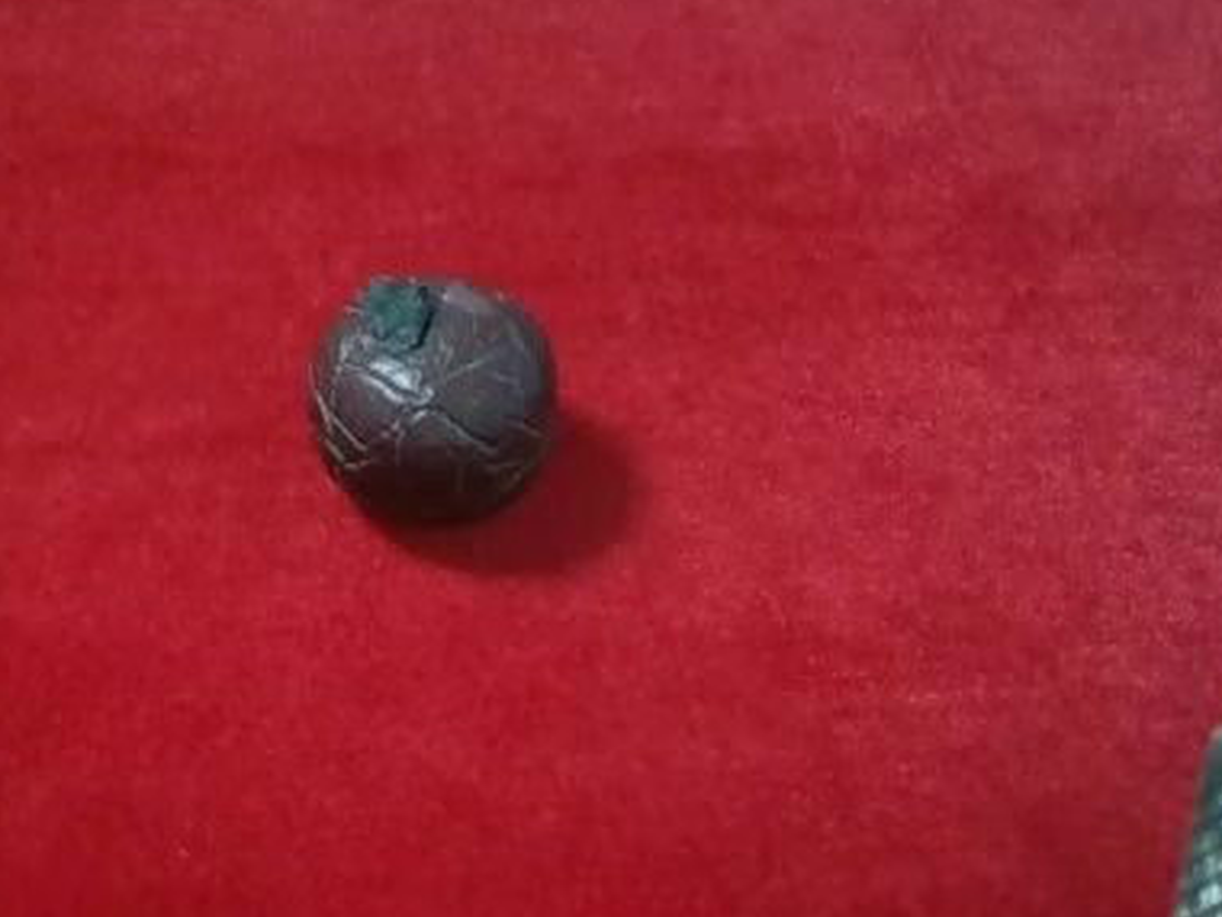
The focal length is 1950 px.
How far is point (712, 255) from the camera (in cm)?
53.8
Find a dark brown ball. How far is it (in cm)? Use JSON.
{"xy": [429, 371], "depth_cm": 43.7}
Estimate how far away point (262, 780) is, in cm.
42.4
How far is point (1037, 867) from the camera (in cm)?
41.8
